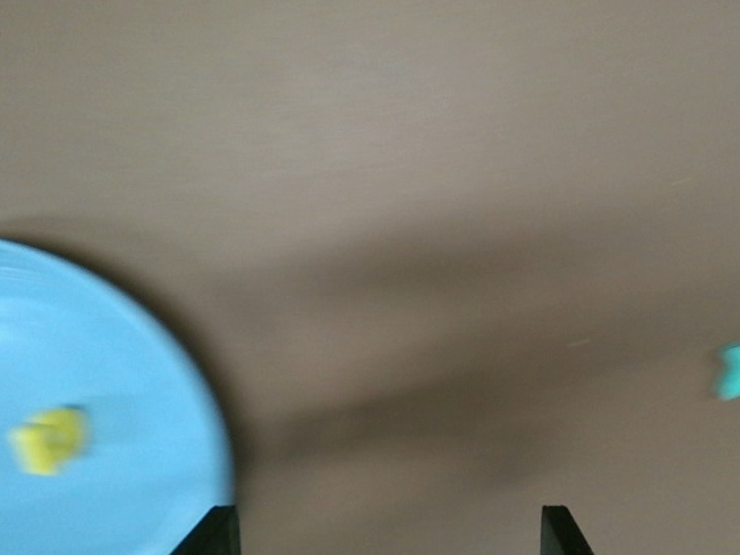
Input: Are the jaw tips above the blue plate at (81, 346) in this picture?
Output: No
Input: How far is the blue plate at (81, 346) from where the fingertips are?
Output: About 16.4 cm
